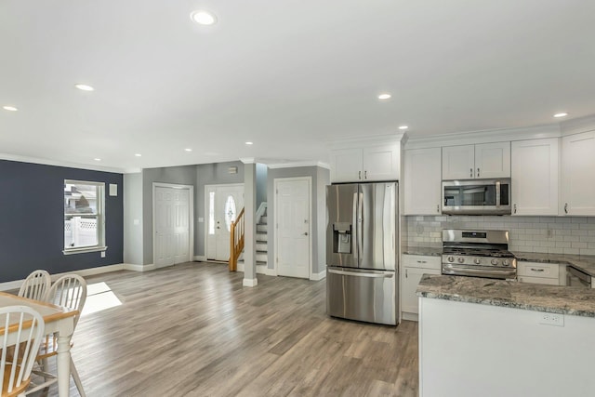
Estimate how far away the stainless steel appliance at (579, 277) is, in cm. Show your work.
Endpoints: (567, 275), (594, 279)
Real span ≈ 27.5 cm
Span in pixels = sqrt((594 - 567)^2 + (279 - 275)^2) = 27 px
Focal length ≈ 330 px
Depth = focal length * real span / span in pixels = 330 * 27.5 / 27 = 336.1 cm
